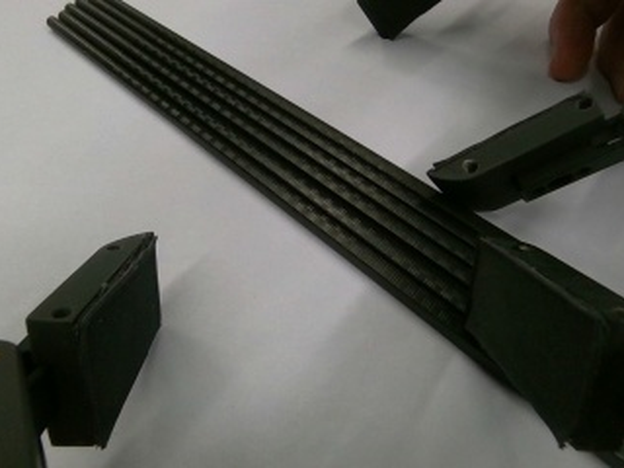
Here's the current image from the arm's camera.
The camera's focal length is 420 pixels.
The rods seen at column 303, row 147 farther than pixel column 127, row 445 by, in inches? Round it. Return JSON. Answer: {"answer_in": 2}
How far into the scene is pixel column 248, row 406, counting from the camera, in inches? Round it. Return JSON. Answer: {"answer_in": 4}
Between pixel column 478, row 39 and pixel column 238, row 418, which is further from where the shot was taken? Return JSON. Answer: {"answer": "pixel column 478, row 39"}
How far off is pixel column 61, row 346 from whoever took this picture, in inches? Round it. Return JSON. Answer: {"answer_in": 2}
Where along the depth axis is pixel column 527, row 260, counting from the camera, in inches? Round it. Return JSON. Answer: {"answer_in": 3}
